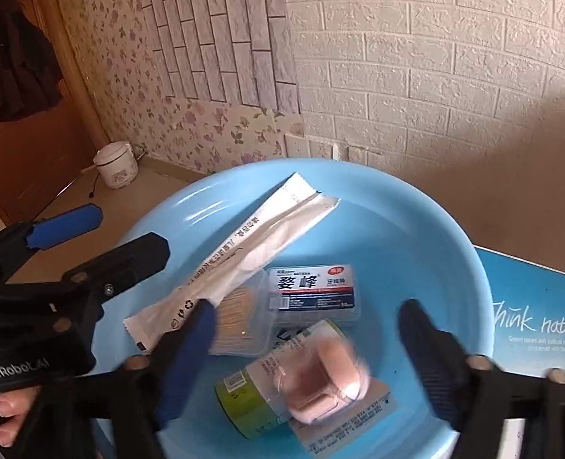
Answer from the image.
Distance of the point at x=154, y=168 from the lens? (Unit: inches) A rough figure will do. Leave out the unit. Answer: 61
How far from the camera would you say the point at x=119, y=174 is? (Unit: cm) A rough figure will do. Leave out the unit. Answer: 148
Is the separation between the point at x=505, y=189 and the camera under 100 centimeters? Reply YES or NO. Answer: YES.
